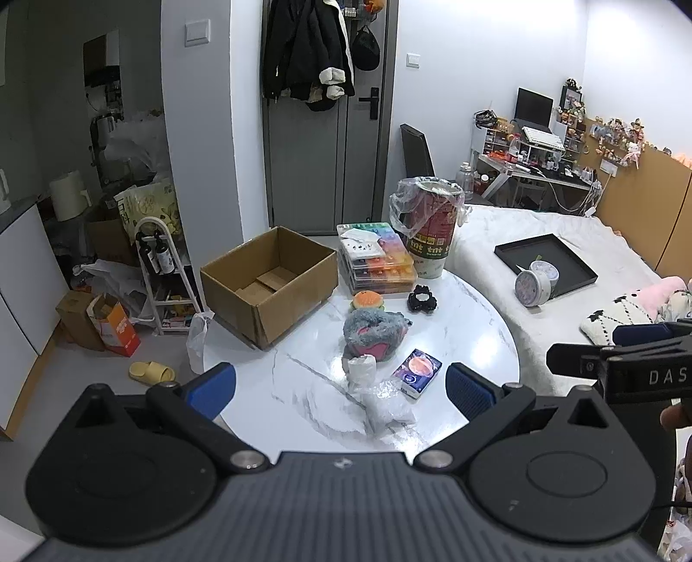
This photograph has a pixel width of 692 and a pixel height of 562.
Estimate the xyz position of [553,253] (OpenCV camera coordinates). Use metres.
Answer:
(0.992, -0.168, 1.271)

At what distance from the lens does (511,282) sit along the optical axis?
1.122 metres

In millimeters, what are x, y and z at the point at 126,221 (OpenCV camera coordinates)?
(-872, -271, 1058)

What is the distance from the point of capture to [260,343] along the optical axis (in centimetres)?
49.3

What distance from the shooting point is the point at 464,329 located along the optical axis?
564mm

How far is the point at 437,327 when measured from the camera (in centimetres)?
57.0

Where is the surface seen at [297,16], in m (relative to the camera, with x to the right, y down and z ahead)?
(-0.239, -1.430, 1.217)

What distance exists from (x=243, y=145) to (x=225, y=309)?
906 mm

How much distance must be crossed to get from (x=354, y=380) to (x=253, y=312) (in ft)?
0.575

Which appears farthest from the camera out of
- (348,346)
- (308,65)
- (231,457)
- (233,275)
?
(308,65)

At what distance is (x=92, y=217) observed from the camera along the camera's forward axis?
137.4 cm

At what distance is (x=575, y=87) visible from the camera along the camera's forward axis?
1.581m

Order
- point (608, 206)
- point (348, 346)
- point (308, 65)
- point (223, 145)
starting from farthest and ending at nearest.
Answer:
1. point (608, 206)
2. point (308, 65)
3. point (223, 145)
4. point (348, 346)

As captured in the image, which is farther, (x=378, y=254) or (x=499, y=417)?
(x=378, y=254)

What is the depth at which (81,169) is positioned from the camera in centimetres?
147.1

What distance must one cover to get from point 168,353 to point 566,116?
9.727 feet

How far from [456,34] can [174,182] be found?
1.849 m

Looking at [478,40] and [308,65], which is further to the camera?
[478,40]

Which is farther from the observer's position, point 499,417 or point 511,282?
point 511,282

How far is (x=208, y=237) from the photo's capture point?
117.0 centimetres

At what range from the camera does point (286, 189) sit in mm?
2036

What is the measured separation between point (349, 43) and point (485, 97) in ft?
3.199

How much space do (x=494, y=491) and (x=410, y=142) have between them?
6.211ft
